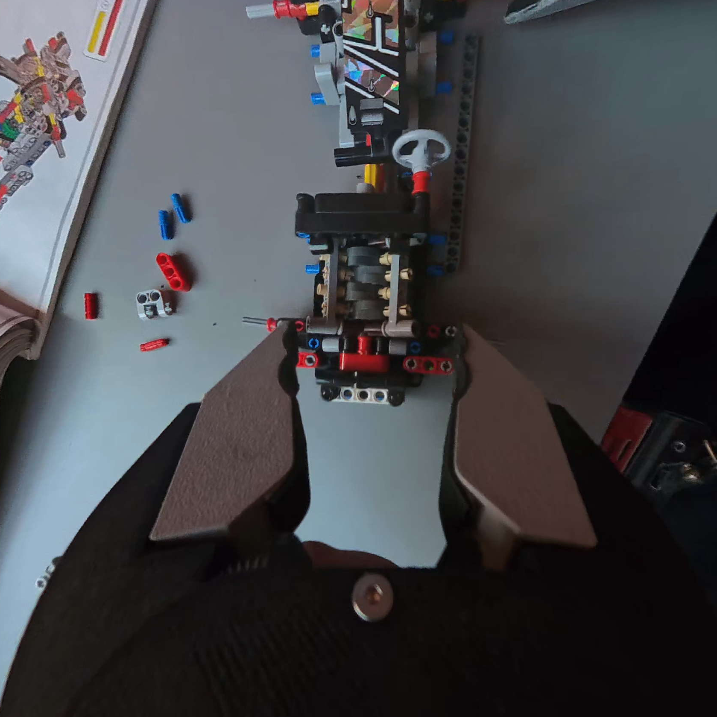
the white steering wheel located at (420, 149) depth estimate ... 0.131 m
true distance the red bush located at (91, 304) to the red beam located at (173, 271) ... 0.056 m
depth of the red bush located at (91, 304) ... 0.213 m
